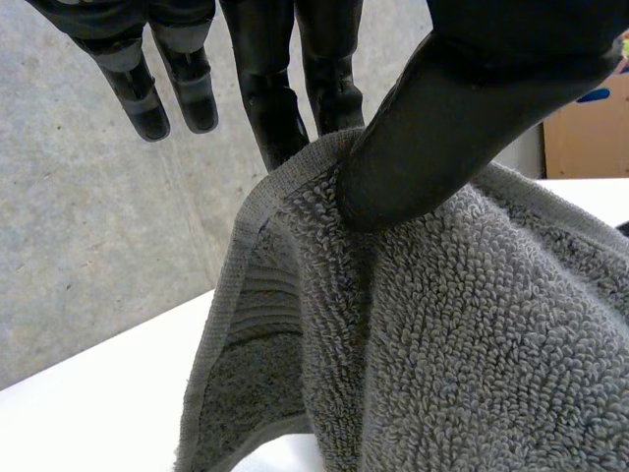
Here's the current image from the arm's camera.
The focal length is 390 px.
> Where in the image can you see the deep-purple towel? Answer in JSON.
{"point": null}
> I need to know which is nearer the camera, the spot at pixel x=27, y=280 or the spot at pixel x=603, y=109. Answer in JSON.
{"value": "spot at pixel x=27, y=280"}
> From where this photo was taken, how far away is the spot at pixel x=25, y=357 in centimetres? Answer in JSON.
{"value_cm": 54.3}
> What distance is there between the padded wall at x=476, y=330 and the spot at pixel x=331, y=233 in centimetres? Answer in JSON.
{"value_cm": null}
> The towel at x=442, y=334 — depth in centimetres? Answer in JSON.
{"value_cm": 9.8}
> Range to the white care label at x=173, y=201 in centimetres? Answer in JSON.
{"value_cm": null}
